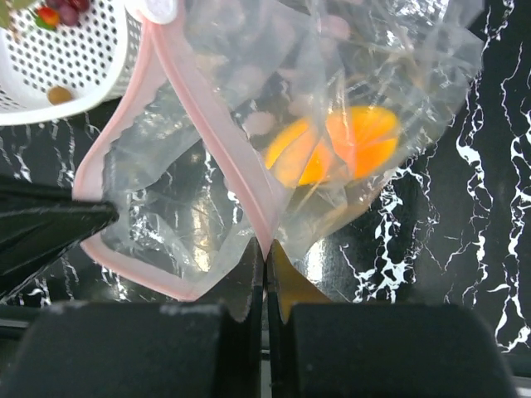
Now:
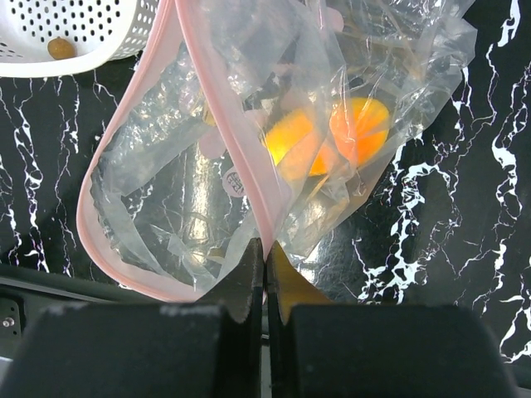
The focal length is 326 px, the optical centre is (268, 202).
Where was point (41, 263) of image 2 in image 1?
[44, 300]
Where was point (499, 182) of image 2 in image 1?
[468, 178]
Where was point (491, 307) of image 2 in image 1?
[480, 298]
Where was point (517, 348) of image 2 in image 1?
[511, 336]
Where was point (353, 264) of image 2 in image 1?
[343, 270]
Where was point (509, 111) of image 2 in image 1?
[466, 112]
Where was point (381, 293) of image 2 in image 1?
[374, 295]
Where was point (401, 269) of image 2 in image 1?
[390, 270]
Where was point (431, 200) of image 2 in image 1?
[408, 201]
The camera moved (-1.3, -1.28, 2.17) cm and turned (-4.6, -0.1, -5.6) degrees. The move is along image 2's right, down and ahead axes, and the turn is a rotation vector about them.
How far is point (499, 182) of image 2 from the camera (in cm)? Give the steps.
In image 1: (468, 178)
Lens distortion: small
With the camera's turn undone = (468, 178) rotated by (4.6, 0.1, 5.6) degrees = (473, 171)
Shift in x = 473 − 499 = -26 px
Pixels from centre = 473 − 268 = 205 px
Depth = (focal length × move right − pixels from centre × move ahead) / shift = (326 × (-1.3) − 205 × 2.17) / (-26) = (-423.8 − 444.85) / (-26) = -868.65 / (-26) = 33.4 cm
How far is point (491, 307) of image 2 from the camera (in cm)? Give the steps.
In image 1: (480, 298)
Lens distortion: small
With the camera's turn undone = (480, 298) rotated by (4.6, 0.1, 5.6) degrees = (467, 290)
Shift in x = 467 − 491 = -24 px
Pixels from centre = 467 − 268 = 199 px
Depth = (focal length × move right − pixels from centre × move ahead) / shift = (326 × (-1.3) − 199 × 2.17) / (-24) = (-423.8 − 431.83) / (-24) = -855.63 / (-24) = 35.7 cm
